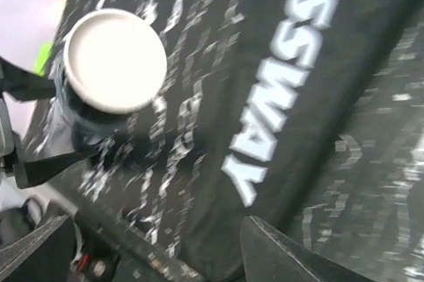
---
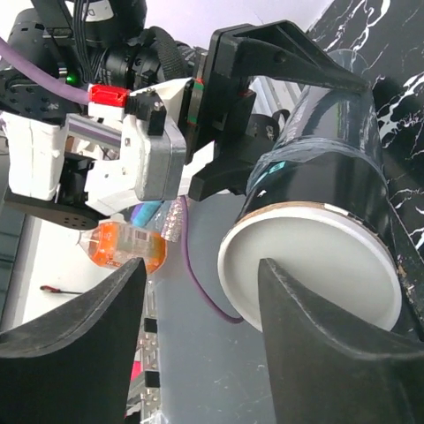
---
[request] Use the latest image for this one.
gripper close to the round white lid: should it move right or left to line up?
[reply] right
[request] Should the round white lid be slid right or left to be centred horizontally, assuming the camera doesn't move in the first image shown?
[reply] right
